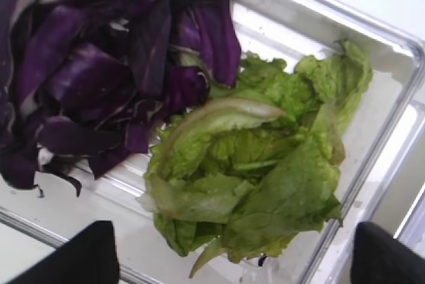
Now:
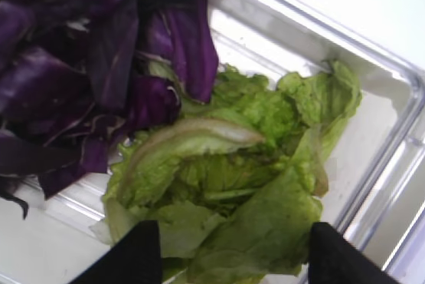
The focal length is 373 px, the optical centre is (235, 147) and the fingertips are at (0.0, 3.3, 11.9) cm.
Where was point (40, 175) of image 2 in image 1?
[90, 157]
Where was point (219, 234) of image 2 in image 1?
[248, 200]
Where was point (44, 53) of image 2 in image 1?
[93, 48]
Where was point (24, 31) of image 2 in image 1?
[78, 29]
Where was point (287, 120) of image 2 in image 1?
[305, 100]
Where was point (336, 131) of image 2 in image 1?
[351, 106]
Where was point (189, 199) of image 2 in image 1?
[220, 172]
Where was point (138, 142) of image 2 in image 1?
[174, 125]
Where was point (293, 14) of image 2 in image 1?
[307, 1]
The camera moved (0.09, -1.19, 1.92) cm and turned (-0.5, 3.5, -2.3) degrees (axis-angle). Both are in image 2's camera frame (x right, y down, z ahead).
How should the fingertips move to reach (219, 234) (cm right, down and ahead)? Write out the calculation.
Match in image 1: (248, 200)
Lens distortion: small
Corrected for the turn = (248, 200) rotated by (0.5, -3.5, 2.3) degrees = (223, 197)
Shift in y = 197 - 234 = -37 px
Pixels from centre = 197 - 147 = 50 px
Depth = (focal length · move down - pixels from centre · move ahead) / shift = (373 · (-1.19) - 50 · 1.92) / (-37) = (-443.87 - 96) / (-37) = -539.87 / (-37) = 14.6 cm
Right of the camera = (x - centre x) · depth / focal length = (219 - 235) · 14.6 / 373 = -0.6 cm
Down from the camera = (y - centre y) · depth / focal length = (234 - 147) · 14.6 / 373 = 3.4 cm
From the fingertips = (right, down, depth) - fingertips = (-0.6, 3.4, 14.6) - (0.0, 3.3, 11.9) = (-0.6, 0.1, 2.7) cm
Between the fingers? no
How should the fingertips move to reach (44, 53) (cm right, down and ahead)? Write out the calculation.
Match in image 1: (93, 48)
Lens distortion: small
Corrected for the turn = (93, 48) rotated by (0.5, -3.5, 2.3) degrees = (70, 36)
Shift in x = 70 - 44 = 26 px
Pixels from centre = 70 - 235 = -165 px
Depth = (focal length · move right - pixels from centre · move ahead) / shift = (373 · 0.09 - (-165) · 1.92) / 26 = (33.57 - (-316.8)) / 26 = 350.37 / 26 = 13.5 cm
Right of the camera = (x - centre x) · depth / focal length = (44 - 235) · 13.5 / 373 = -6.9 cm
Down from the camera = (y - centre y) · depth / focal length = (53 - 147) · 13.5 / 373 = -3.4 cm
From the fingertips = (right, down, depth) - fingertips = (-6.9, -3.4, 13.5) - (0.0, 3.3, 11.9) = (-6.9, -6.7, 1.6) cm
Between the fingers? no
